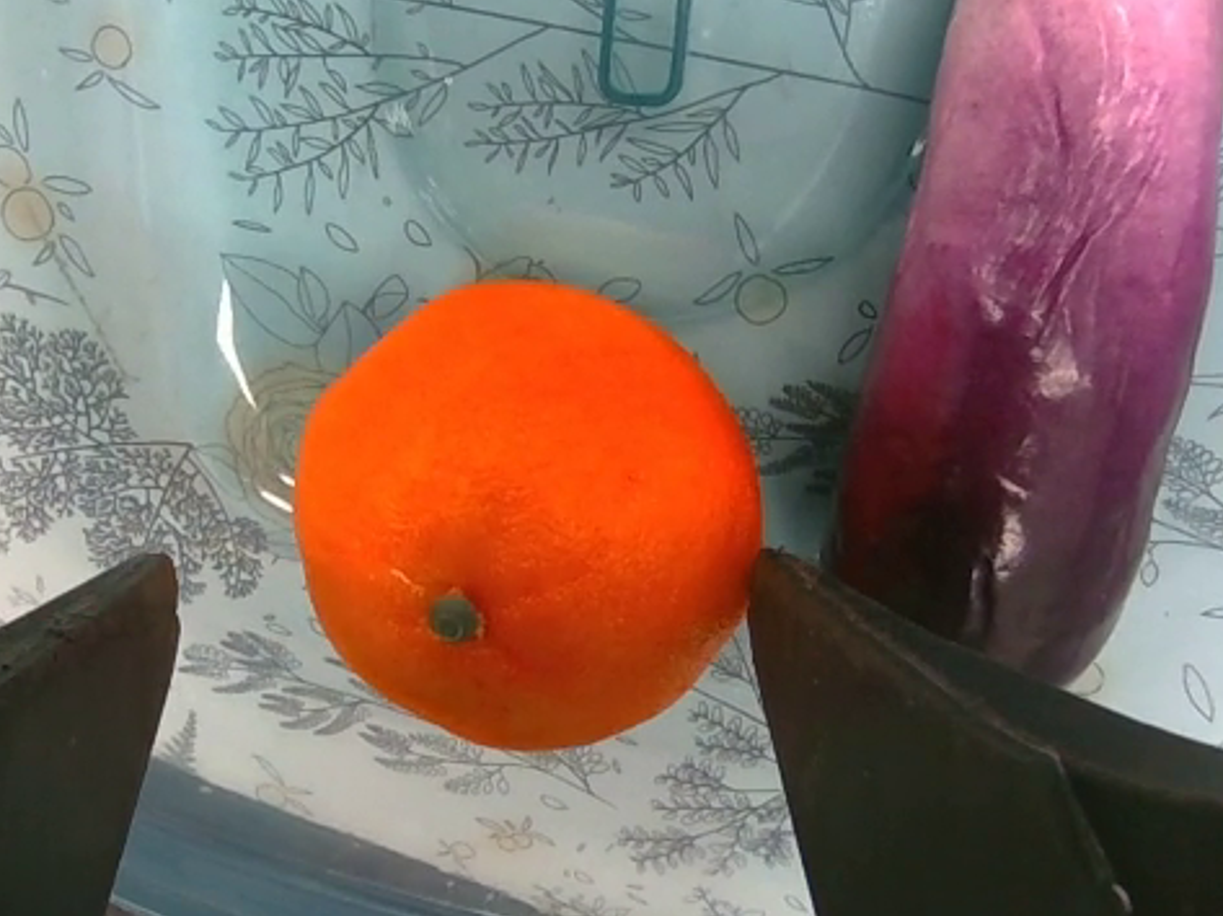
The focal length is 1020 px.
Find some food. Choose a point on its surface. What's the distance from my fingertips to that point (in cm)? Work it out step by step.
Where the fingertips would meet: pixel (462, 577), depth ≈ 14.9 cm
Food: pixel (526, 492), depth ≈ 13.4 cm
Forward = object depth − fingertip depth = 13.4 − 14.9 = -1.5 cm
Right of the fingertips ≈ 0.9 cm
Down from the fingertips ≈ -1.3 cm
Straight-line distance = √(forward² + right² + down²) = √((-1.5)² + 0.9² + (-1.3)²) = 2.2 cm
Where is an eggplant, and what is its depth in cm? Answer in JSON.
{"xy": [1030, 363], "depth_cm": 13.7}
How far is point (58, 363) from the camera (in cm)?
22.7
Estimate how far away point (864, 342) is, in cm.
18.3
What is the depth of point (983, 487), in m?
0.143
